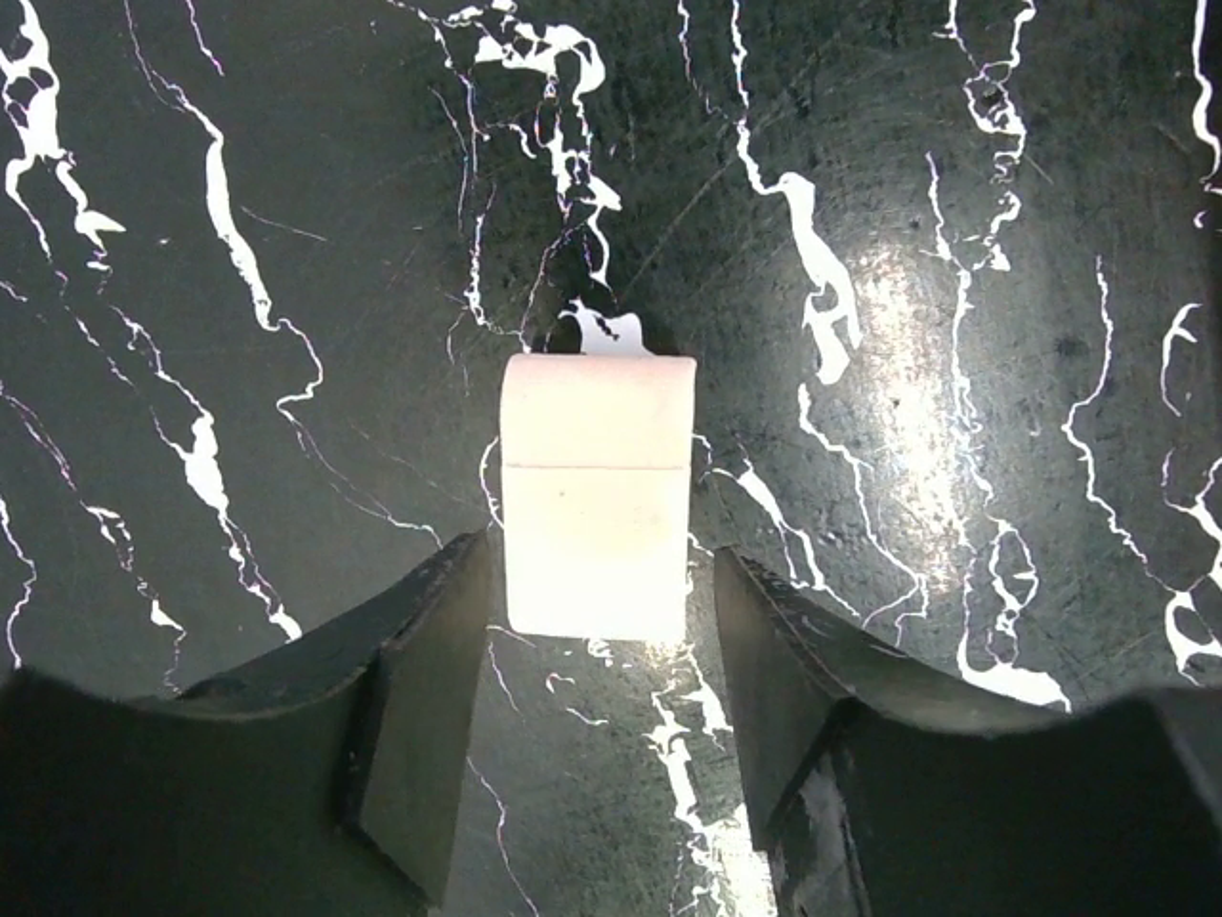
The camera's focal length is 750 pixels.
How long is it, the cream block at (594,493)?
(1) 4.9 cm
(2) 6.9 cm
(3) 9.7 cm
2
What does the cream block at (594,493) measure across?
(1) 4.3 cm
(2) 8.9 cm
1
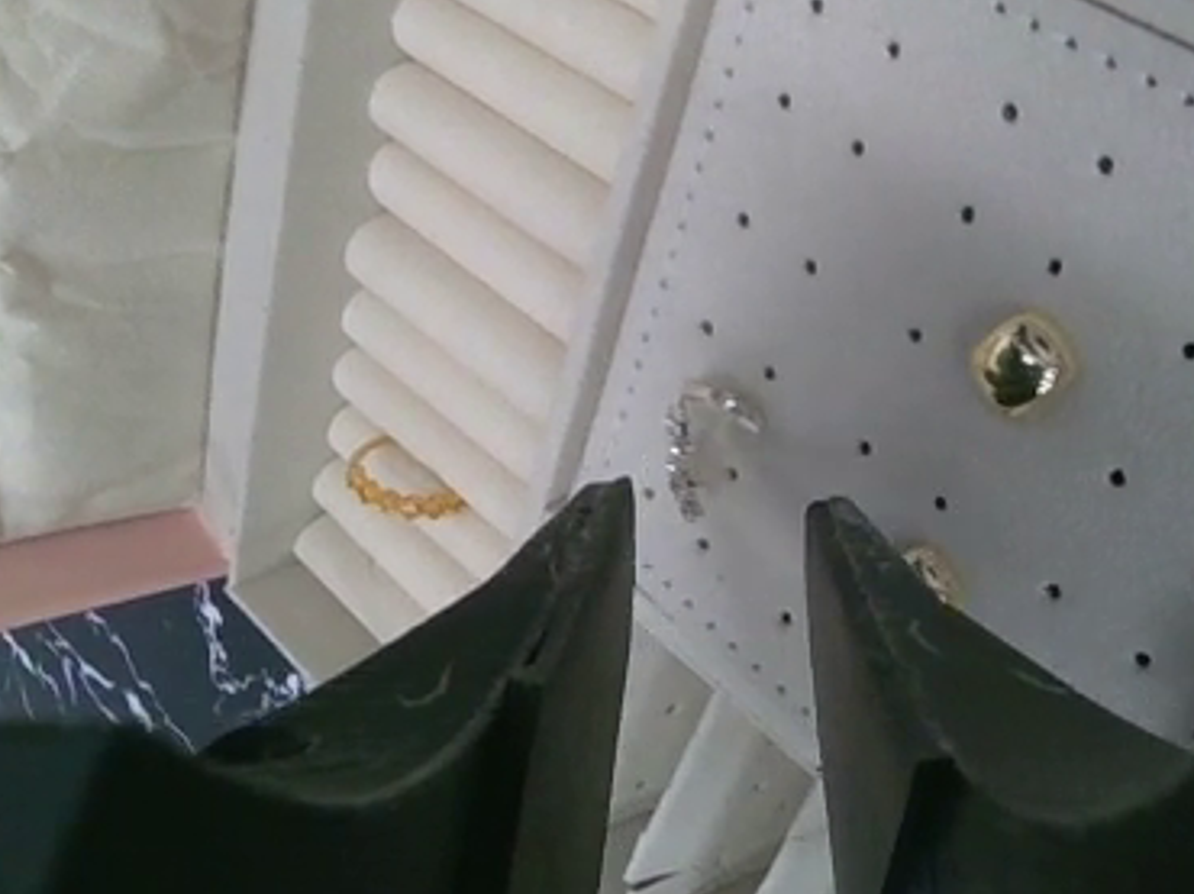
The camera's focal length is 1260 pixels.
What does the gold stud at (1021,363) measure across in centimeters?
1.1 cm
